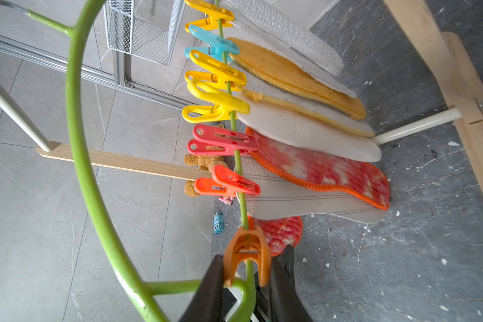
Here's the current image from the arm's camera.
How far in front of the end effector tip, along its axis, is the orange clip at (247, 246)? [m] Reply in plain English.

For the fingertips to be even with the orange clip at (247, 246), the arm must advance 0.008 m.

